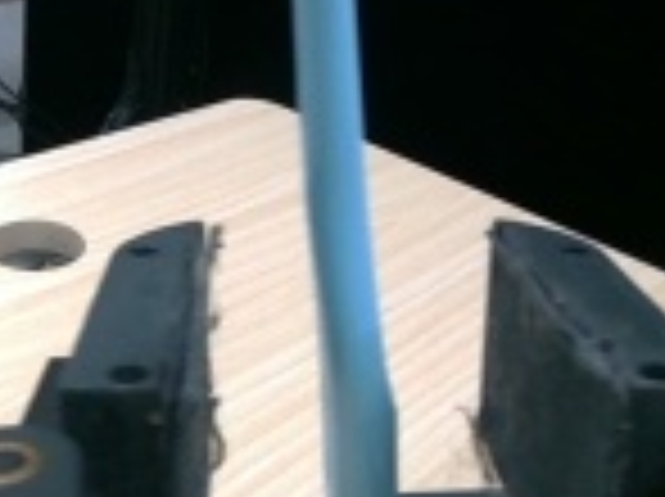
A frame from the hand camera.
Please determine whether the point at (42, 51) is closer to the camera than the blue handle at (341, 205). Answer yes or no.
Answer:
No.
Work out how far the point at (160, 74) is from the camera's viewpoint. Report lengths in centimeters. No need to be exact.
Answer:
143 cm.
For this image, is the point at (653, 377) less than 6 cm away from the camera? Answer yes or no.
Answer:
No.
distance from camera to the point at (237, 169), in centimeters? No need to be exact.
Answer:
58 cm.
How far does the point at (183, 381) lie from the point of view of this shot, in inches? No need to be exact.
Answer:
3 in.
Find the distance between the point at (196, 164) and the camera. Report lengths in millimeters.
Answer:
577 mm.
